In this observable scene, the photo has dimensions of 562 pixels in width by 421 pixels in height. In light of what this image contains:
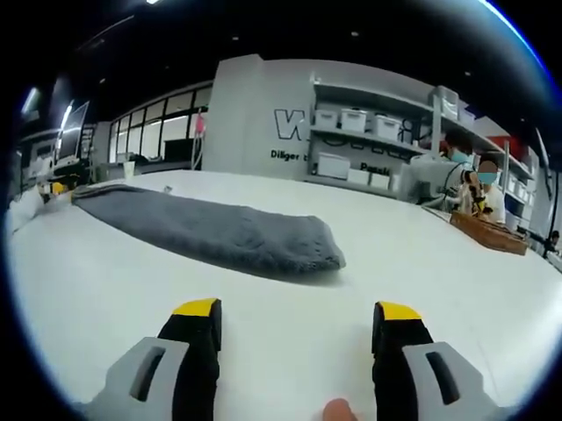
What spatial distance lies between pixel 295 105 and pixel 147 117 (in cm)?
439.7

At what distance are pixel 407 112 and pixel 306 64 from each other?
5.387 ft

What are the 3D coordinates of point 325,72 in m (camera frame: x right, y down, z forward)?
(0.526, -2.189, 2.110)

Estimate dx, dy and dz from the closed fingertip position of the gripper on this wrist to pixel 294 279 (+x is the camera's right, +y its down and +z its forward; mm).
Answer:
(-7, 2, 39)

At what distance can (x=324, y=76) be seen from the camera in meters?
2.137

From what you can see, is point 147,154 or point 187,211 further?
point 147,154

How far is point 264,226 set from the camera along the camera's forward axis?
0.247m

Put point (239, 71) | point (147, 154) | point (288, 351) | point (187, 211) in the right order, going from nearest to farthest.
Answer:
point (288, 351), point (187, 211), point (239, 71), point (147, 154)

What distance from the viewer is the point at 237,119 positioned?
98.09 inches

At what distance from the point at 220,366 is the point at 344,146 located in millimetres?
2662

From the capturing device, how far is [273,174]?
106.62 inches

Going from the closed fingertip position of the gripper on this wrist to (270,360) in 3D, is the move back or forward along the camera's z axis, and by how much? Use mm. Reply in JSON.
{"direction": "back", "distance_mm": 44}

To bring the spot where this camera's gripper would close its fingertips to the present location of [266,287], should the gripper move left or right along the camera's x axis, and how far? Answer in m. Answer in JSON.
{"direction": "left", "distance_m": 0.031}

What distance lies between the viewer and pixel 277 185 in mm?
737

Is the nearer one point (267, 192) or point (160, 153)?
point (267, 192)

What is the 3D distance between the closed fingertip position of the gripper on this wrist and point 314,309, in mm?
17

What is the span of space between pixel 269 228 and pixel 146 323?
0.184 meters

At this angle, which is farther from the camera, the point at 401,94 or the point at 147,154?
the point at 147,154

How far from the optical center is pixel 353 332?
0.352ft

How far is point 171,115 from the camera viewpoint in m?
3.338

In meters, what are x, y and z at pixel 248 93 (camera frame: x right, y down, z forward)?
(-0.637, -1.935, 2.351)

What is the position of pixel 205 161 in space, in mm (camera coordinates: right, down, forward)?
(-1389, -925, 2711)

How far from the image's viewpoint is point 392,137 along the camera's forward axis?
165.8 centimetres

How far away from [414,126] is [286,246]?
291.2 centimetres

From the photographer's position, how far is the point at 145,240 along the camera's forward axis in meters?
0.185

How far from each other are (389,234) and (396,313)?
0.272m

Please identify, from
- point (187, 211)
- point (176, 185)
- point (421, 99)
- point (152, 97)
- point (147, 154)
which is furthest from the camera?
point (147, 154)
